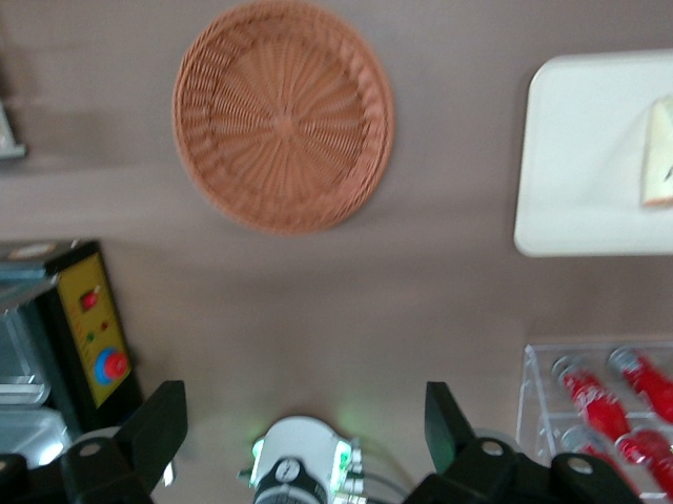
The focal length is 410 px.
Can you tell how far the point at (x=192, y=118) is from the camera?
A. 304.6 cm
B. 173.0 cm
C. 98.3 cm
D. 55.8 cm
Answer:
D
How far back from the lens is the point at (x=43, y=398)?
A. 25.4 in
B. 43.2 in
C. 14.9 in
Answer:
A
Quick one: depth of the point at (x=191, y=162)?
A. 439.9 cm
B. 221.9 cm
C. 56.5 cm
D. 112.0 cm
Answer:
C
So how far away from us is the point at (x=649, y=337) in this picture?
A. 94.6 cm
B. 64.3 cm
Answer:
B
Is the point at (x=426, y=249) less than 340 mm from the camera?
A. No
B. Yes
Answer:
A
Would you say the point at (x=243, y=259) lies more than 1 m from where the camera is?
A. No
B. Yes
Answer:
A
